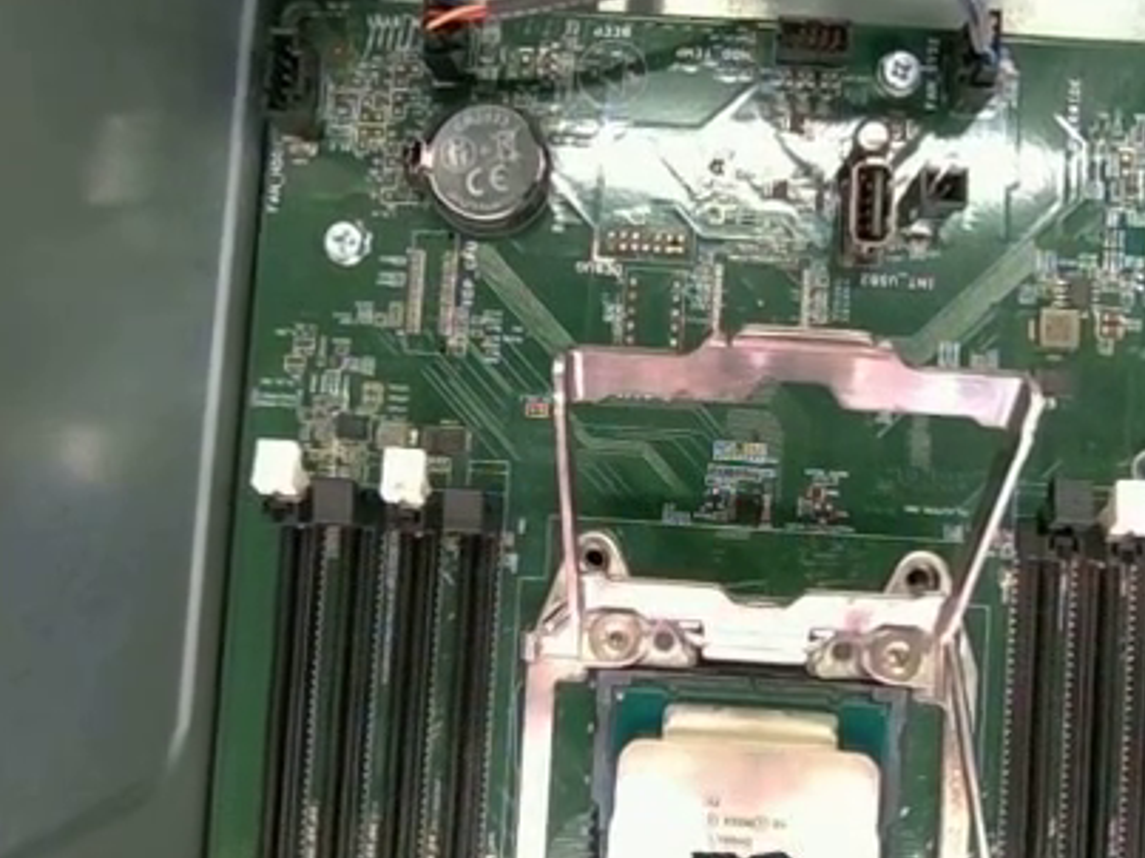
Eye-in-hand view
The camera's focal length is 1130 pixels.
[request] Find a round coin battery. Give the pixel, then the depth in millimetres.
[reply] 487,163, 191 millimetres
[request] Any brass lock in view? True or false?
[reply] false
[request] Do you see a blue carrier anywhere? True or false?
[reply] false
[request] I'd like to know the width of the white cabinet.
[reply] can't see any white cabinet
